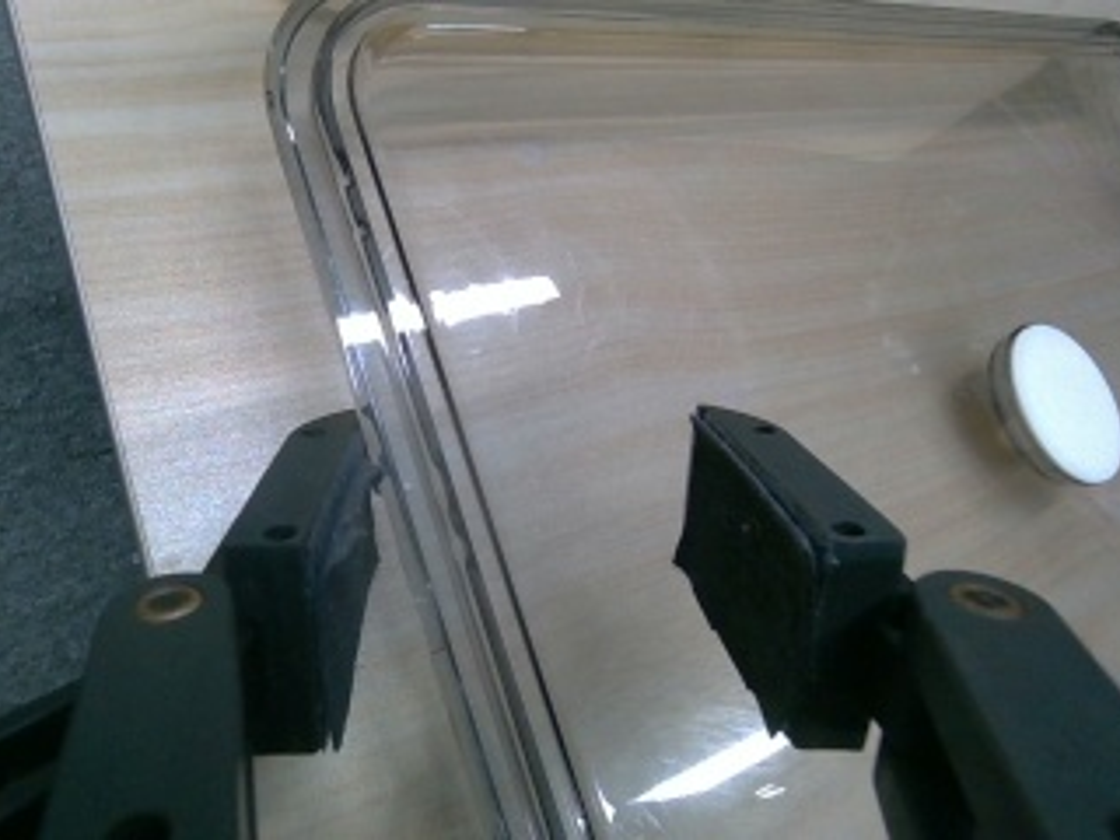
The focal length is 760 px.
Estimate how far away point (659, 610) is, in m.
0.121
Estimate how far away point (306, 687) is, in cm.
6.9
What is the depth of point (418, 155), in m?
0.137
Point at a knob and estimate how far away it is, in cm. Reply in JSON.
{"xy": [1055, 404], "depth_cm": 16.3}
